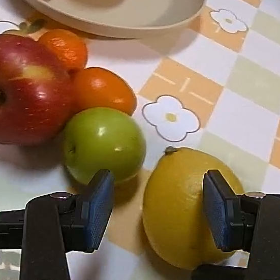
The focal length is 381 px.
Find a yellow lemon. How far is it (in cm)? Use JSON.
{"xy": [175, 219], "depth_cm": 16.2}
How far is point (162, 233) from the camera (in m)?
0.165
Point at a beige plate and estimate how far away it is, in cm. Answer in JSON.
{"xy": [155, 10], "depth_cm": 35.6}
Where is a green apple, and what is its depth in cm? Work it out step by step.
Pixel: (104, 145)
Edge pixels: (61, 146), (146, 146)
Size in pixels = 146 - 61 = 85 px
True size ≈ 4.6 cm
Depth = focal length * true size / size in pixels = 381 * 4.6 / 85 = 20.6 cm
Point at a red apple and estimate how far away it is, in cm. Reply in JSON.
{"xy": [15, 89], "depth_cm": 18.4}
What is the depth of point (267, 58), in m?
0.370
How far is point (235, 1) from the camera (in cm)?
43.4
